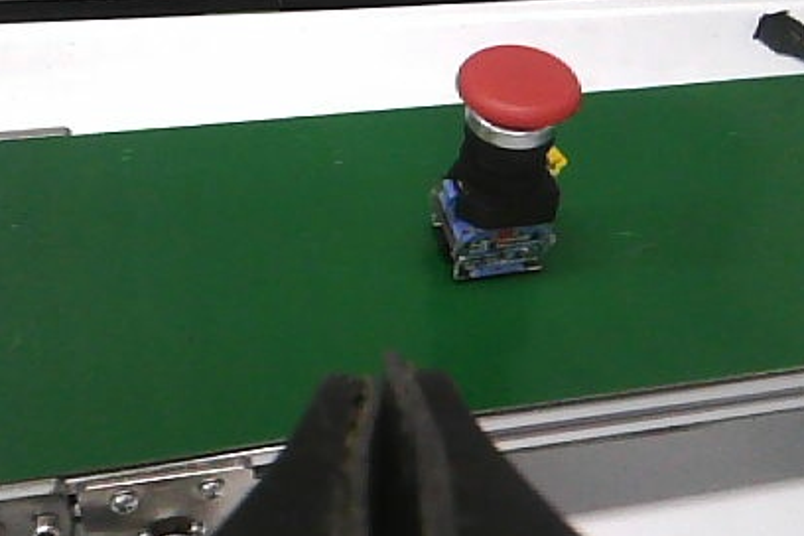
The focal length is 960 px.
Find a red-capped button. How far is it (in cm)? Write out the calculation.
Location: (517, 85)
Edge pixels: (458, 87), (580, 87)
Apparent size = 580 - 458 = 122 px
True size ≈ 3.5 cm
Distance = focal length · true size / apparent size = 960 · 3.5 / 122 = 27.5 cm
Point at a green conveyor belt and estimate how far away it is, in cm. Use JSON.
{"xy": [113, 298], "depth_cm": 31.9}
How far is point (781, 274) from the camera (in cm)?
34.2
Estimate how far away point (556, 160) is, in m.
0.317
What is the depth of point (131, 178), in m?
0.361
